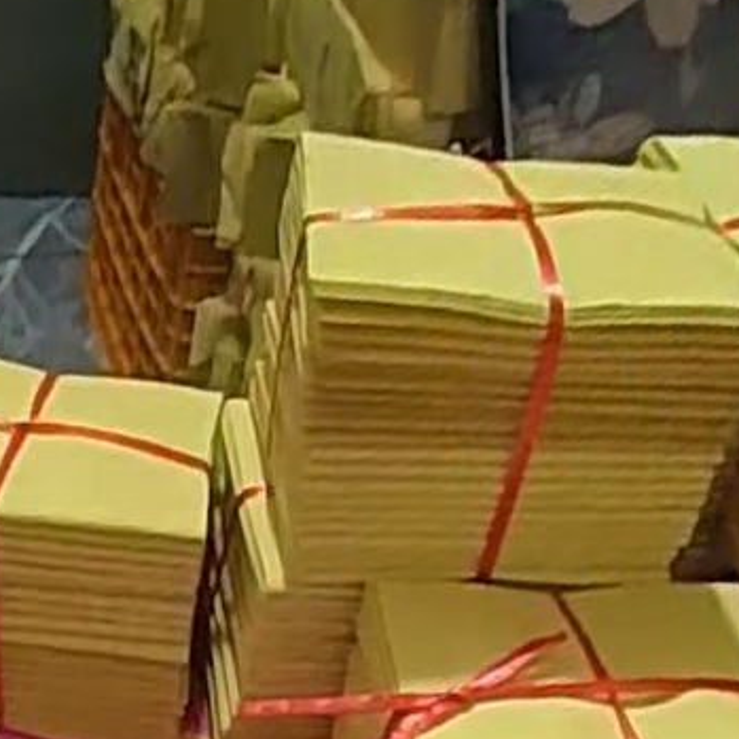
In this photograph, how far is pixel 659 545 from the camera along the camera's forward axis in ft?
1.893

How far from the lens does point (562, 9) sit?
1292 mm

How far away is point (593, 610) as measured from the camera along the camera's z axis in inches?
23.14

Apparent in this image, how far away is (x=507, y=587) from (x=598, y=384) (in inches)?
3.94

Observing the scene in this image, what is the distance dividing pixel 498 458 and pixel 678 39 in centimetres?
80.7

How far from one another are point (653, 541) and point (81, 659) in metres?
0.240

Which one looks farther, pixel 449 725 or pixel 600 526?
pixel 600 526

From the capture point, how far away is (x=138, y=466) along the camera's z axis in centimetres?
61.3

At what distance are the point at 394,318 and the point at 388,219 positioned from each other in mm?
61

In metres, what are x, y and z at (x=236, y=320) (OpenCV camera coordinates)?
(-0.173, -0.062, 1.875)

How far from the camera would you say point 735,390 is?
0.533 metres

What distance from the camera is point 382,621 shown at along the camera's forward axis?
572 mm

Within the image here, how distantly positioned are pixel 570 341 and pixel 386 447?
75mm

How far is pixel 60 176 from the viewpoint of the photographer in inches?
102.59

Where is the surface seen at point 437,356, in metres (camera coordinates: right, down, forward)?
(0.022, -0.004, 0.503)

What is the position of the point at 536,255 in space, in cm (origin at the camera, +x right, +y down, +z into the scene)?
(6.1, -4.1, 55.6)

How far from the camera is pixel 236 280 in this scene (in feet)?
5.868

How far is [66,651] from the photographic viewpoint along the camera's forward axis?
59.8 cm

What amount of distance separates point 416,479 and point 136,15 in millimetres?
1735
